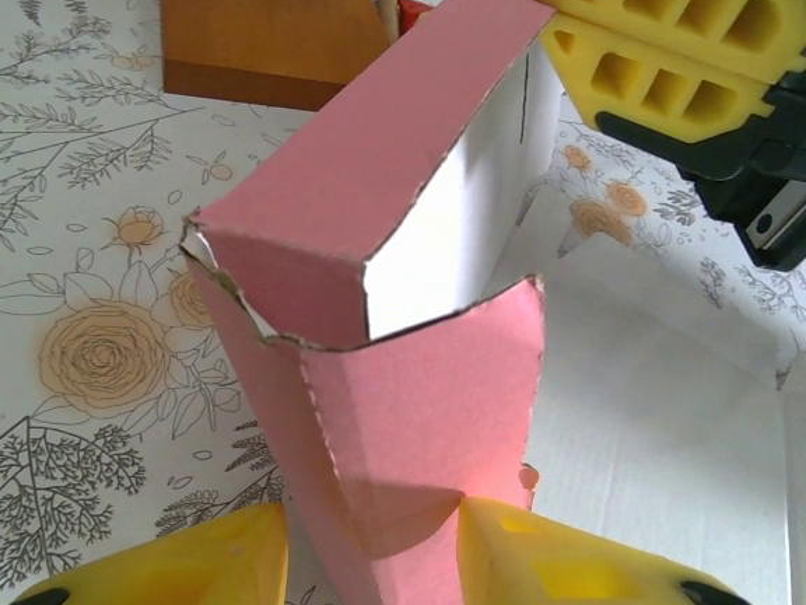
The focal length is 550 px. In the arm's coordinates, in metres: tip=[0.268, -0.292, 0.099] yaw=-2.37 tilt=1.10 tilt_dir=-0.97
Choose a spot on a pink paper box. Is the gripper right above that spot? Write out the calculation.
Pink paper box: pixel (344, 263)
Where the gripper would land: (373, 526)
Offset right in the image ≈ -0.017 m
Offset up in the image ≈ 0.019 m
Image right, in the arm's axes = (cos(yaw), sin(yaw)) = (cos(-2.37), sin(-2.37)) = (-0.717, -0.697)
Image up, in the arm's axes = (-sin(yaw), cos(yaw)) = (0.697, -0.717)
Move = offset right * image right + offset up * image up = -0.017 * (-0.717, -0.697) + 0.019 * (0.697, -0.717) = (0.025, -0.002) m
New position = tip + move = (0.268, -0.292) + (0.025, -0.002) = (0.293, -0.294) m
Length of the move = sqrt(0.025^2 + (-0.002)^2) = 0.025 m
Lined up (within 0.02 m)? 0.025 >= 0.02, so no
